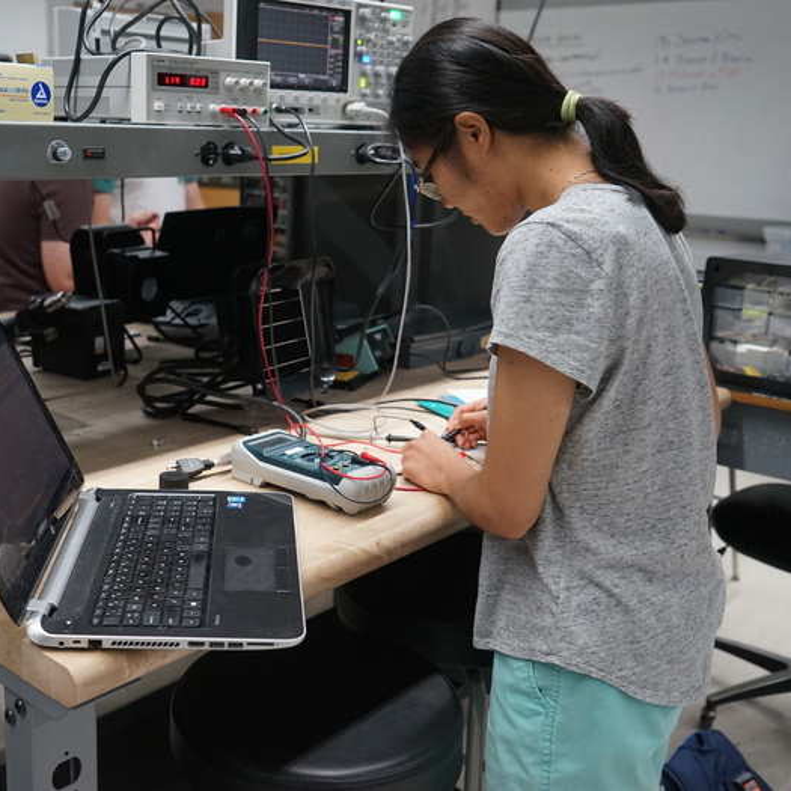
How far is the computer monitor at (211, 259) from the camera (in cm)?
216.6
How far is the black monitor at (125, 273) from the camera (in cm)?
208.2
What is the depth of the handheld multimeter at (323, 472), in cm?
133.1
